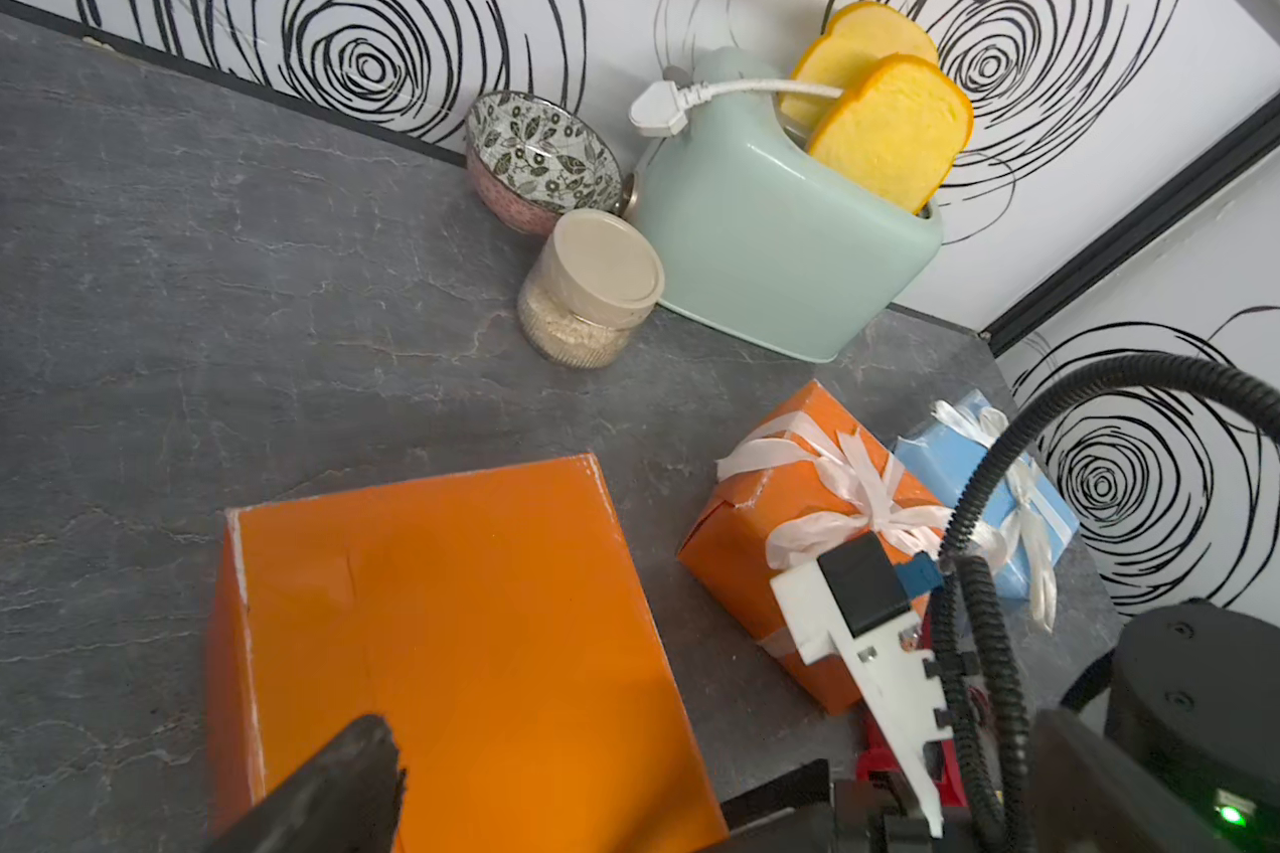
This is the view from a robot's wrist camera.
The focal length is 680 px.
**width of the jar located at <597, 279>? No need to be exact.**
7 centimeters

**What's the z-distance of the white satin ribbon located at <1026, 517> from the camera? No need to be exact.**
51 centimeters

